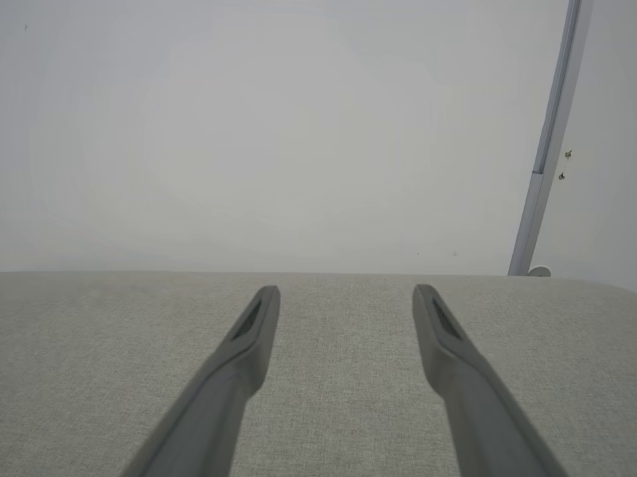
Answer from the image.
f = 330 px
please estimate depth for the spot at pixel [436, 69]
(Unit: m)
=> 0.47
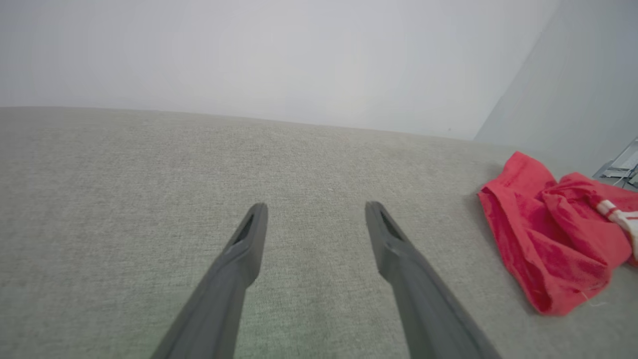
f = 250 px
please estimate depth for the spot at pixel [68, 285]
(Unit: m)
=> 0.13
